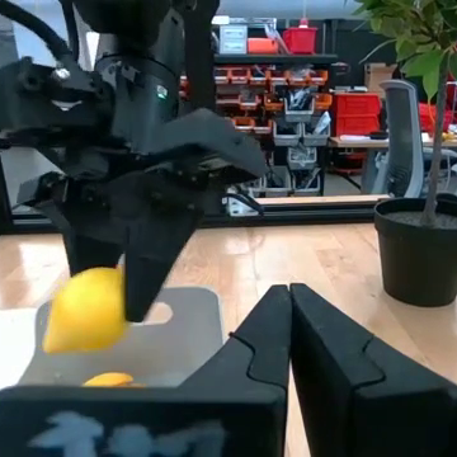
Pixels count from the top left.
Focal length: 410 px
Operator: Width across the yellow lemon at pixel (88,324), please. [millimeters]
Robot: 40
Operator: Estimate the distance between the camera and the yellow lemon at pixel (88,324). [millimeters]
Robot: 222
